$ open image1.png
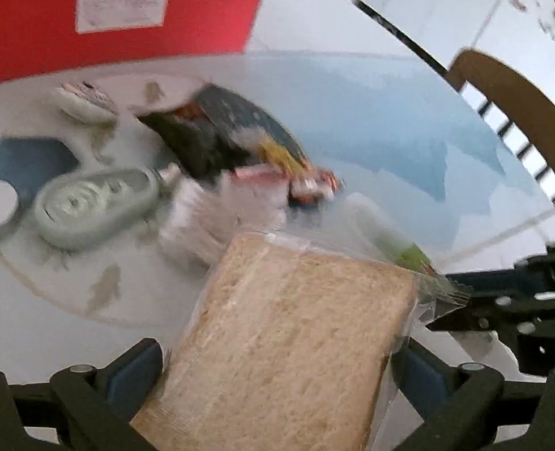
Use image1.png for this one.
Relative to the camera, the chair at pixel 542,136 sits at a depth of 60 centimeters.
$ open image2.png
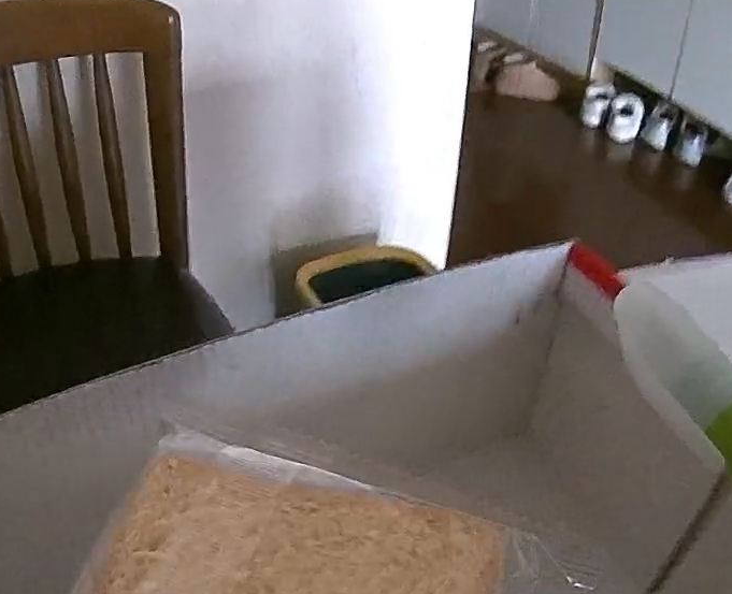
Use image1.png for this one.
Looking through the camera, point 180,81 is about 36 centimeters away.
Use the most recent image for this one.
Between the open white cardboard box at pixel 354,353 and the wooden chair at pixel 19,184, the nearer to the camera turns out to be the open white cardboard box.
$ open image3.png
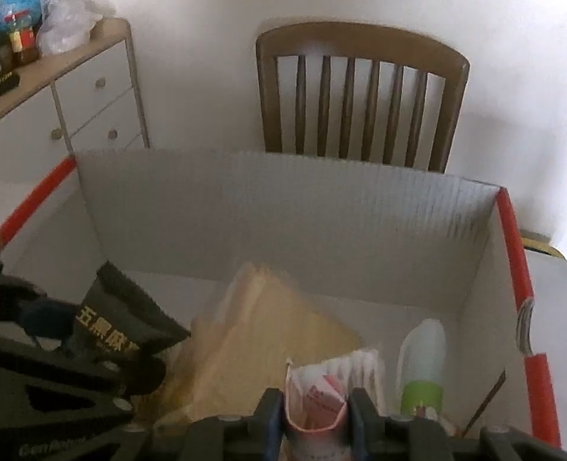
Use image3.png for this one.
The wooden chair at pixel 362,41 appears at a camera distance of 87 centimeters.
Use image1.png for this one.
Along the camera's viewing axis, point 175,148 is 29 centimeters out.
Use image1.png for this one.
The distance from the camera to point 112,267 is 23 centimeters.
